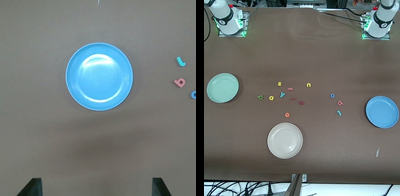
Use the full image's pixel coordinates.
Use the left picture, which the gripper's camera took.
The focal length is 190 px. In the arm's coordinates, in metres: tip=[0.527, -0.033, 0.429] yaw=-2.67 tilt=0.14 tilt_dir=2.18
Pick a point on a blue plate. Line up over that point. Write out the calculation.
Blue plate: pixel (99, 76)
Spot straight below the gripper: (103, 99)
Offset right in the image: about -0.010 m
Offset up in the image: about 0.073 m
Image right, in the arm's axes = (cos(yaw), sin(yaw)) = (cos(-2.67), sin(-2.67)) = (-0.891, -0.454)
Image up, in the arm's axes = (-sin(yaw), cos(yaw)) = (0.454, -0.891)
Move = offset right * image right + offset up * image up = -0.010 * (-0.891, -0.454) + 0.073 * (0.454, -0.891) = (0.042, -0.061) m
New position = tip + move = (0.527, -0.033) + (0.042, -0.061) = (0.569, -0.094) m
Length of the move = sqrt(0.042^2 + (-0.061)^2) = 0.074 m
Lined up before moving (within 0.02 m)? 0.074 >= 0.02, so no
